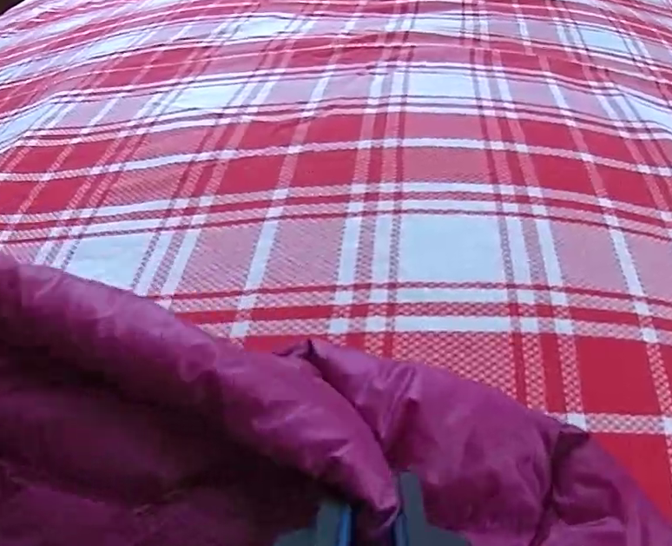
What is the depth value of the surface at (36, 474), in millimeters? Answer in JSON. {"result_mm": 143}
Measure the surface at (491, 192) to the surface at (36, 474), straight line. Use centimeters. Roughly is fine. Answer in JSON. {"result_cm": 23}
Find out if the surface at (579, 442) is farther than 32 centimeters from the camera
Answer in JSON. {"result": false}
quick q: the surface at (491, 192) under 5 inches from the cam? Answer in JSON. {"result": false}
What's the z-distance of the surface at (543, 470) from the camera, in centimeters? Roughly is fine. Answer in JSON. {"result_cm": 13}
